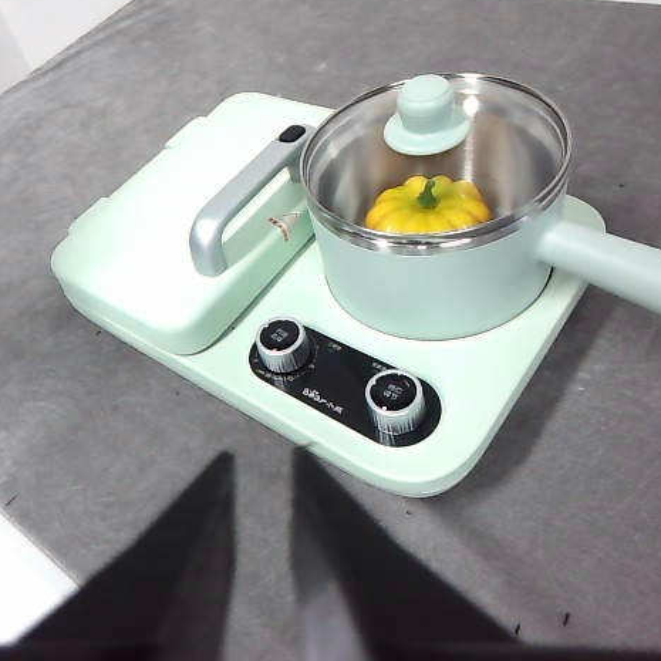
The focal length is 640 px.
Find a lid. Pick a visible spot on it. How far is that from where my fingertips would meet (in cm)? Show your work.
Where the fingertips would meet: at (265, 471), depth ≈ 12.3 cm
Lid: at (486, 131), depth ≈ 40.8 cm
Forward = object depth - fingertip depth = 40.8 - 12.3 = 28.5 cm
Right of the fingertips ≈ 14.3 cm
Down from the fingertips ≈ -14.8 cm
Straight-line distance = √(forward² + right² + down²) = √(28.5² + 14.3² + (-14.8)²) = 35.2 cm
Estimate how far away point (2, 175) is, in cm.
77.7
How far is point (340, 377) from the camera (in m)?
0.406
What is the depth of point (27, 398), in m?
0.535
